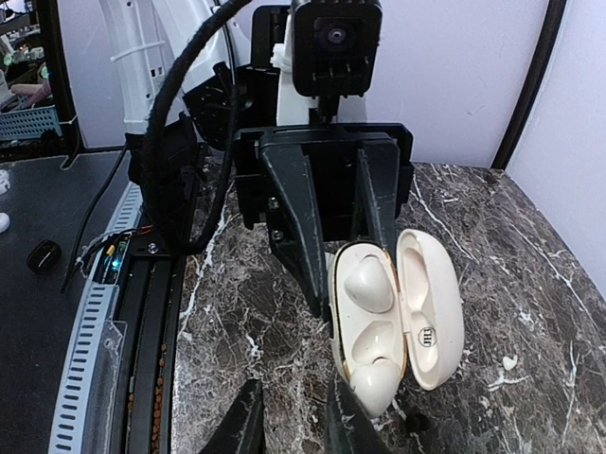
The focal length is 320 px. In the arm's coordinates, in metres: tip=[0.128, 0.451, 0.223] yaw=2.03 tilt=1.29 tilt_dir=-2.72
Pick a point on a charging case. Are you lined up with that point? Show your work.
Charging case: at (396, 312)
Spot straight below the gripper: below the picture
Gap right in the picture ≈ 0.033 m
Gap up in the picture ≈ 0.023 m
Picture right, in the arm's axes = (cos(yaw), sin(yaw)) = (cos(2.03), sin(2.03)) = (-0.443, 0.896)
Picture up, in the arm's axes = (-sin(yaw), cos(yaw)) = (-0.896, -0.443)
Move = gap right × picture right + gap up × picture up = 0.033 × (-0.443, 0.896) + 0.023 × (-0.896, -0.443) = (-0.035, 0.019) m
Goal = tip + move = (0.128, 0.451) + (-0.035, 0.019) = (0.093, 0.470) m
Length of the move = √((-0.035)² + 0.019²) = 0.040 m
Lined up (within 0.02 m)? 0.040 ≥ 0.02, so no
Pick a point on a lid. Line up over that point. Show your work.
Lid: at (430, 297)
Spot straight below the gripper: below the picture
Gap right in the picture ≈ 0.037 m
Gap up in the picture ≈ 0.019 m
Picture right, in the arm's axes = (cos(yaw), sin(yaw)) = (cos(2.03), sin(2.03)) = (-0.443, 0.896)
Picture up, in the arm's axes = (-sin(yaw), cos(yaw)) = (-0.896, -0.443)
Move = gap right × picture right + gap up × picture up = 0.037 × (-0.443, 0.896) + 0.019 × (-0.896, -0.443) = (-0.033, 0.025) m
Goal = tip + move = (0.128, 0.451) + (-0.033, 0.025) = (0.095, 0.476) m
Length of the move = √((-0.033)² + 0.025²) = 0.041 m
Already lined up (within 0.02 m)? 0.041 ≥ 0.02, so no
